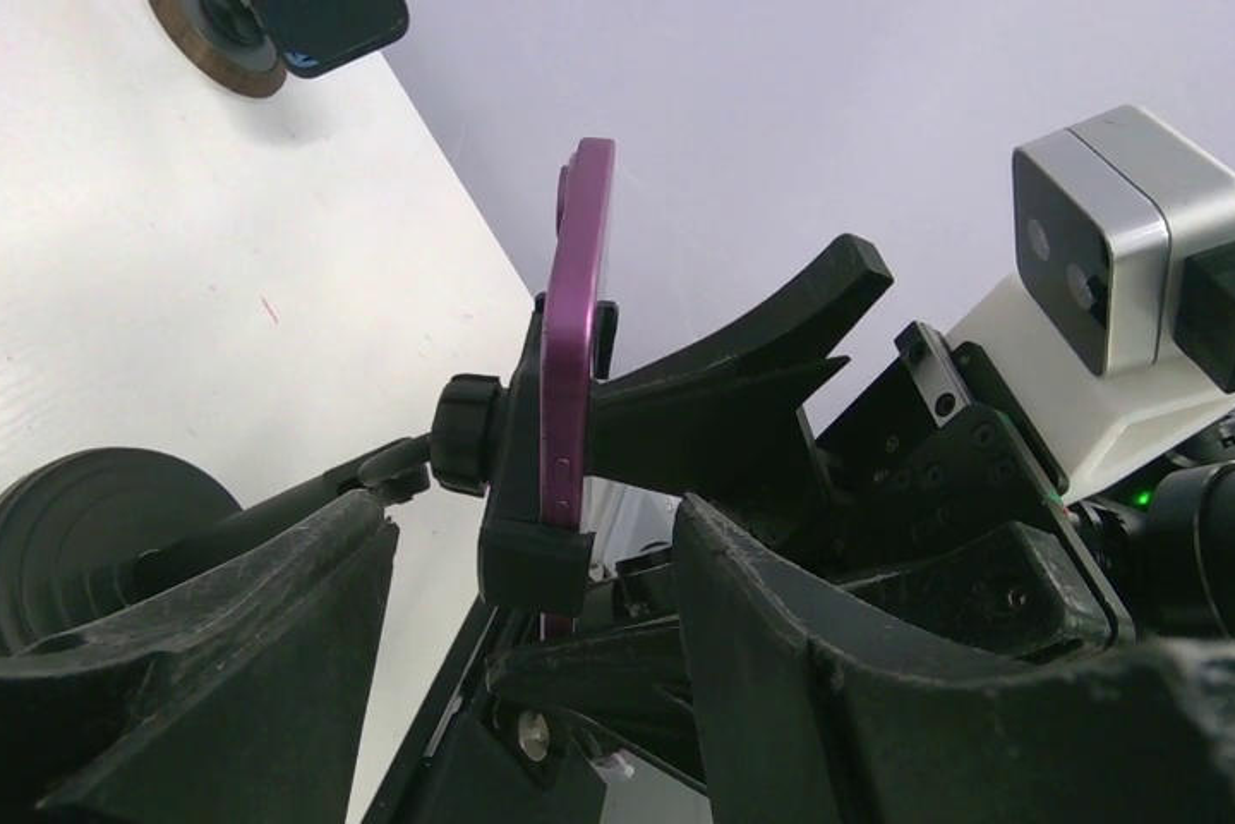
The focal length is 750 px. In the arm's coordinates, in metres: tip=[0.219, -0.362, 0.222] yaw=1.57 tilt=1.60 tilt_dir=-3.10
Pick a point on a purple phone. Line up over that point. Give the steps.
Purple phone: at (585, 181)
Spot straight below the gripper: (514, 508)
Error right in the image ≈ -0.034 m, ignoring height (the point only appears right of the landing spot because of the viewpoint)
Error up in the image ≈ 0.037 m
Image right, in the arm's axes = (cos(yaw), sin(yaw)) = (cos(1.57), sin(1.57)) = (0.001, 1.000)
Image up, in the arm's axes = (-sin(yaw), cos(yaw)) = (-1.000, 0.001)
Move = error right × image right + error up × image up = -0.034 × (0.001, 1.000) + 0.037 × (-1.000, 0.001) = (-0.037, -0.034) m
Goal = tip + move = (0.219, -0.362) + (-0.037, -0.034) = (0.182, -0.396) m
Length of the move = √((-0.037)² + (-0.034)²) = 0.050 m
Lined up to begin with (within 0.02 m)? 0.050 ≥ 0.02, so no
